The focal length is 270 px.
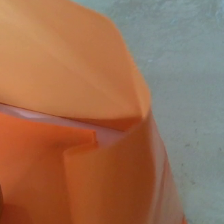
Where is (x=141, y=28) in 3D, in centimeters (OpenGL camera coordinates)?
(3.4, 9.4, -29.4)

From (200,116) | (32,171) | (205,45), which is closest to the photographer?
(32,171)

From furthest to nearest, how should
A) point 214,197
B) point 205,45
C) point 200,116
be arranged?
point 205,45
point 200,116
point 214,197

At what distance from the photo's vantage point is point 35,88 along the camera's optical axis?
11.3 cm

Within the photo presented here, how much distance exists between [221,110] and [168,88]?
53 millimetres

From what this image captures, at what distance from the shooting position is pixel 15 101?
115 millimetres

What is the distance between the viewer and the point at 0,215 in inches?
3.88

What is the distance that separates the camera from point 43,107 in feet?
0.37

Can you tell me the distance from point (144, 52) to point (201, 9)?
76mm

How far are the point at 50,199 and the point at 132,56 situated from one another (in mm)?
211

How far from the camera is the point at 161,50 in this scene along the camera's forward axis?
0.905 ft

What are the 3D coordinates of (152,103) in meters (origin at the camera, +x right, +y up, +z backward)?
(0.040, 0.008, -0.259)

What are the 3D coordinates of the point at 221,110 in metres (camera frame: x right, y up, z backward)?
(0.096, 0.001, -0.235)

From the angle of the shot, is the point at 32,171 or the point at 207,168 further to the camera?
the point at 207,168

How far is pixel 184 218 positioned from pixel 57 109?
15.7cm

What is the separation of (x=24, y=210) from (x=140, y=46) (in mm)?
223

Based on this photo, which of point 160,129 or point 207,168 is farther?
point 160,129

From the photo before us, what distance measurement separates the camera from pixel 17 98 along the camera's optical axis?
11.5 centimetres

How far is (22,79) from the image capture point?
11.3 centimetres

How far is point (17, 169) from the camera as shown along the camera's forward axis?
0.348ft

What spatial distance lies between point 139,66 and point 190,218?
0.490 feet

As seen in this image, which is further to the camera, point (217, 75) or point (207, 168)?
point (217, 75)

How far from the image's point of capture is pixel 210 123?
0.770 ft
